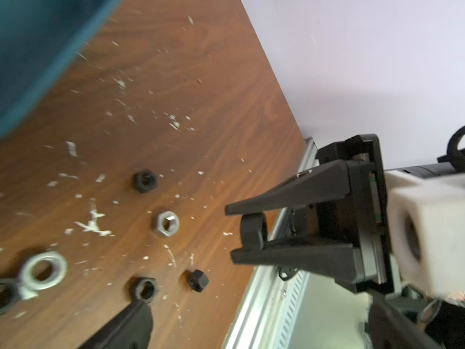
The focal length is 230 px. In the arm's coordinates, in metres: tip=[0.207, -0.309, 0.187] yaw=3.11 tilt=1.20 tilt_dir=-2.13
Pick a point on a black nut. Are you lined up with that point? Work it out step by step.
Black nut: at (198, 279)
Going straight down, the gripper lands at: (94, 303)
Error right in the picture: about 0.089 m
Error up in the picture: about 0.021 m
Picture right, in the arm's axes = (cos(yaw), sin(yaw)) = (cos(3.11), sin(3.11)) = (-1.000, 0.032)
Picture up, in the arm's axes = (-sin(yaw), cos(yaw)) = (-0.032, -1.000)
Move = error right * picture right + error up * picture up = 0.089 * (-1.000, 0.032) + 0.021 * (-0.032, -1.000) = (-0.090, -0.018) m
Goal = tip + move = (0.207, -0.309) + (-0.090, -0.018) = (0.117, -0.327) m
Distance to move = sqrt((-0.090)^2 + (-0.018)^2) = 0.092 m
Lined up (within 0.02 m)? 0.092 >= 0.02, so no
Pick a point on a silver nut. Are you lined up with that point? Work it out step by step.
Silver nut: at (166, 226)
Going straight down, the gripper lands at: (94, 303)
Error right in the picture: about 0.050 m
Error up in the picture: about 0.071 m
Picture right, in the arm's axes = (cos(yaw), sin(yaw)) = (cos(3.11), sin(3.11)) = (-1.000, 0.032)
Picture up, in the arm's axes = (-sin(yaw), cos(yaw)) = (-0.032, -1.000)
Move = error right * picture right + error up * picture up = 0.050 * (-1.000, 0.032) + 0.071 * (-0.032, -1.000) = (-0.052, -0.069) m
Goal = tip + move = (0.207, -0.309) + (-0.052, -0.069) = (0.155, -0.378) m
Distance to move = sqrt((-0.052)^2 + (-0.069)^2) = 0.086 m
Lined up (within 0.02 m)? 0.086 >= 0.02, so no
